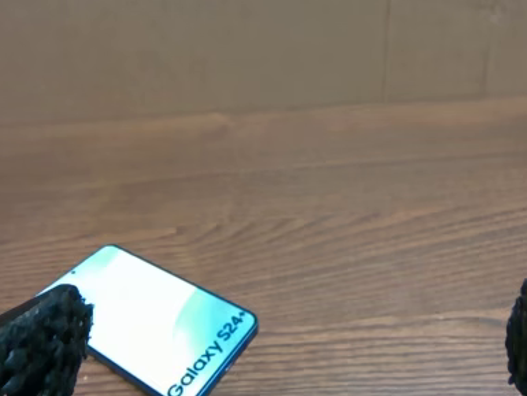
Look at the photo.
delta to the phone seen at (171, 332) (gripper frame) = left by 3in, down by 6in and forward by 5in
